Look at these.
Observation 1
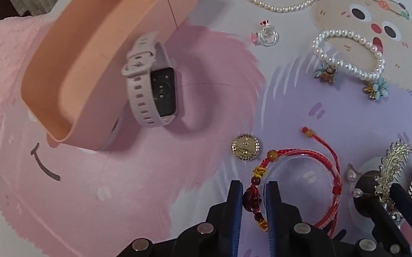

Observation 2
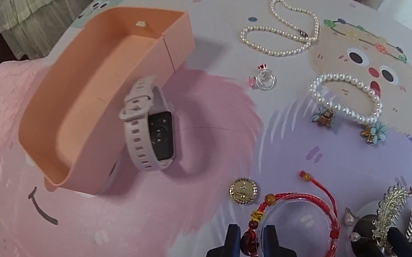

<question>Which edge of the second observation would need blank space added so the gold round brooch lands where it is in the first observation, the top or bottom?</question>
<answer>Bottom</answer>
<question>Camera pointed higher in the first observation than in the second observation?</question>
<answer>No</answer>
